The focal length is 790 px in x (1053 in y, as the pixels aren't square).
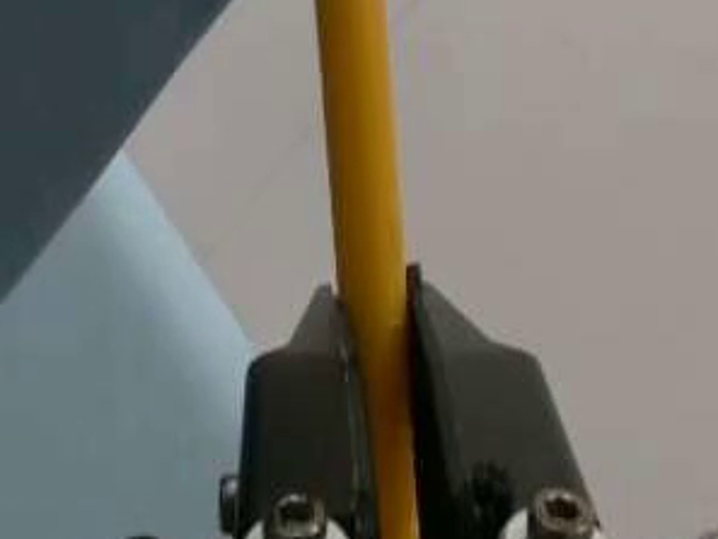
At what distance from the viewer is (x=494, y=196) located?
0.637 metres

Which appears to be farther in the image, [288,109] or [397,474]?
[288,109]

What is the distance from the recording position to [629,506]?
59.8 centimetres

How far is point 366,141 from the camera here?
0.421 ft

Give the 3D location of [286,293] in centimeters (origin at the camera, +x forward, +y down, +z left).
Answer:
(63.3, 1.5, 5.9)

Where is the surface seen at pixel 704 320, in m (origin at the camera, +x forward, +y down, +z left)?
(0.618, 0.030, -0.264)

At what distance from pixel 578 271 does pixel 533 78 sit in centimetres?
12.3

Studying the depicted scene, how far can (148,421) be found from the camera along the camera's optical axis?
56.9cm

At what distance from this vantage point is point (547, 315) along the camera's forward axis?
2.038 feet

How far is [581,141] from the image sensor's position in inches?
25.30

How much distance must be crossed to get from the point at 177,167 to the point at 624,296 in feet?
1.200

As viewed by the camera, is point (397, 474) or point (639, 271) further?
point (639, 271)

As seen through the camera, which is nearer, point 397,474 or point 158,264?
point 397,474

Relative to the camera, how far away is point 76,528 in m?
0.555

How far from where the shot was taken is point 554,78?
25.64 inches

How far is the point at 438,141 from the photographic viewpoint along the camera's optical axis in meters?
0.645

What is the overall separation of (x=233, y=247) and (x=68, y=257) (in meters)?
0.129

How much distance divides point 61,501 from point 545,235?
401mm

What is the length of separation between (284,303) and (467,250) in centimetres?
14.9

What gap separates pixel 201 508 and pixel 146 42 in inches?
17.13

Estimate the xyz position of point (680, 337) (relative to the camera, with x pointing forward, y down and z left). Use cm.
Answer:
(61.6, 4.0, -24.5)
